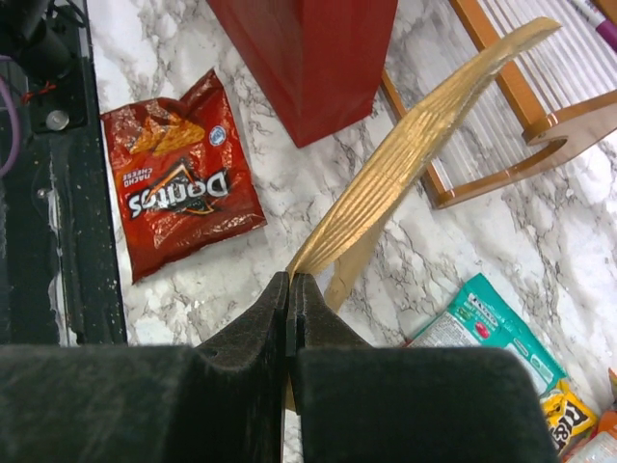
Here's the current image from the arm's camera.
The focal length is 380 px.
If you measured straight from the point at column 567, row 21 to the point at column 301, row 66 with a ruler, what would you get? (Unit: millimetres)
249 millimetres
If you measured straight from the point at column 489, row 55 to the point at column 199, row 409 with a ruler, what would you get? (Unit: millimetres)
177 millimetres
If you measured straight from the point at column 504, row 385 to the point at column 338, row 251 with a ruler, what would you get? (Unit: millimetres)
117 millimetres
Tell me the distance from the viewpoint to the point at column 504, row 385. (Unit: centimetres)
It's about 3.2 centimetres away.
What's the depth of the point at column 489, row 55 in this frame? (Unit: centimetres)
Looks like 16.0 centimetres.
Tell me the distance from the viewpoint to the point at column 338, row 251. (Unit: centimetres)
Close to 14.9 centimetres.
